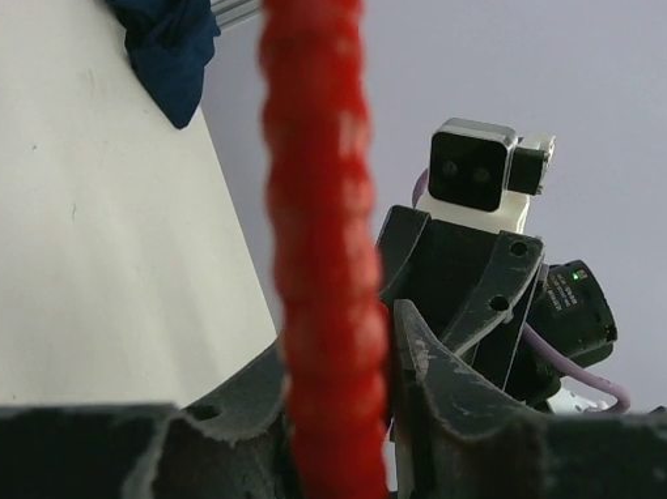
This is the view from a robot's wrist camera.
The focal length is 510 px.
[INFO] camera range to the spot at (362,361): 72 millimeters
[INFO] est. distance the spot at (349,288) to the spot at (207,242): 620 millimeters
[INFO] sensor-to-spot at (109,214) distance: 488 millimeters
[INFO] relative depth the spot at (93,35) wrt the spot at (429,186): 295 millimeters
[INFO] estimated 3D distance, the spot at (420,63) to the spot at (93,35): 463 millimeters
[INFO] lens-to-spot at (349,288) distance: 69 millimeters
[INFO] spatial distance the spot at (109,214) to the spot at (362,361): 470 millimeters
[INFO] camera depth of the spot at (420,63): 795 millimeters
